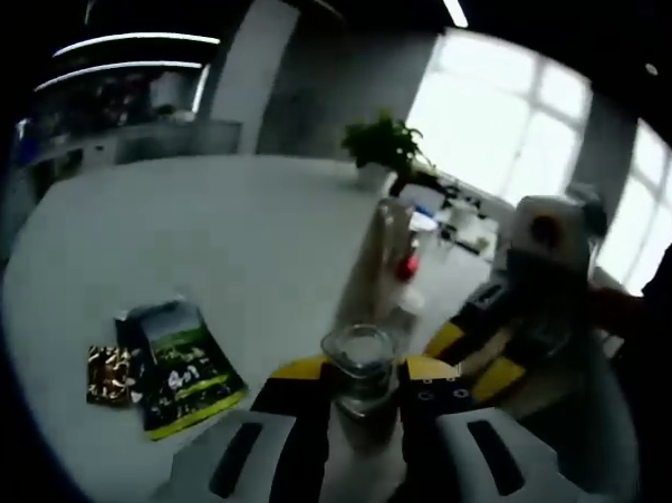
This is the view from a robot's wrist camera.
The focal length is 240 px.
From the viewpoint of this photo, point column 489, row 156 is 175.1 cm away.
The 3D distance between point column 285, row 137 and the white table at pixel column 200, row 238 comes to 296.1 cm.
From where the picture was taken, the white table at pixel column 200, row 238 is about 36.7 cm away.
